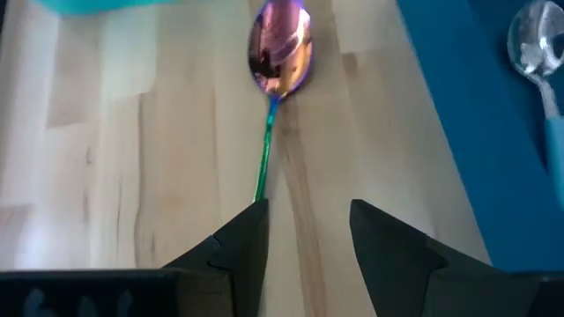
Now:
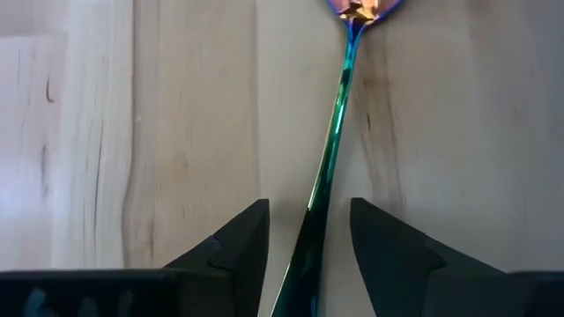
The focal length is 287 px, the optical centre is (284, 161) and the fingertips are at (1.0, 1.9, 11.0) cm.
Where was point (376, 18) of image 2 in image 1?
[288, 92]
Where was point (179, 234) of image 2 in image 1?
[170, 242]
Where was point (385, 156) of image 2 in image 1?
[300, 182]
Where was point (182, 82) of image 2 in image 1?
[170, 143]
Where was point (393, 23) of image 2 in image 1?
[300, 93]
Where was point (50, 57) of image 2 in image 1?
[89, 135]
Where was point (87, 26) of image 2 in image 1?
[111, 114]
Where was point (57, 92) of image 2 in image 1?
[94, 156]
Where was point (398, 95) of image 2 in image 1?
[306, 139]
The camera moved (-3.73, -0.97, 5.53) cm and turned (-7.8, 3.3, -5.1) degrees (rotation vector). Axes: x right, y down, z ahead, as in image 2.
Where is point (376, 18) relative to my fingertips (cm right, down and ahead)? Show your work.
Match in image 1: (288, 92)
Lens distortion: small
With the camera's turn undone = (288, 92) rotated by (7.8, -3.3, 5.1) degrees = (279, 49)
Parallax in x = 279 - 376 = -97 px
Pixels from centre = 279 - 284 = -5 px
Depth = (focal length * move right - pixels from centre * move ahead) / parallax = (287 * (-3.73) - (-5) * 5.53) / (-97) = (-1070.51 - (-27.65)) / (-97) = -1042.86 / (-97) = 10.8 cm
Right of the camera = (x - centre x) * depth / focal length = (376 - 284) * 10.8 / 287 = 3.5 cm
Down from the camera = (y - centre y) * depth / focal length = (18 - 161) * 10.8 / 287 = -5.4 cm
From the fingertips = (right, down, depth) - fingertips = (3.5, -5.4, 10.8) - (1.0, 1.9, 11.0) = (2.5, -7.3, -0.2) cm
Between the fingers? no
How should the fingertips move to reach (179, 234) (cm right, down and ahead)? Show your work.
Match in image 1: (170, 242)
Lens distortion: small
With the camera's turn undone = (170, 242) rotated by (7.8, -3.3, 5.1) degrees = (149, 192)
Parallax in y = 192 - 234 = -42 px
Pixels from centre = 192 - 161 = 31 px
Depth = (focal length * move down - pixels from centre * move ahead) / parallax = (287 * (-0.97) - 31 * 5.53) / (-42) = (-278.39 - 171.43) / (-42) = -449.82 / (-42) = 10.7 cm
Right of the camera = (x - centre x) * depth / focal length = (179 - 284) * 10.7 / 287 = -3.9 cm
Down from the camera = (y - centre y) * depth / focal length = (234 - 161) * 10.7 / 287 = 2.7 cm
From the fingertips = (right, down, depth) - fingertips = (-3.9, 2.7, 10.7) - (1.0, 1.9, 11.0) = (-4.9, 0.8, -0.3) cm
Between the fingers? maybe
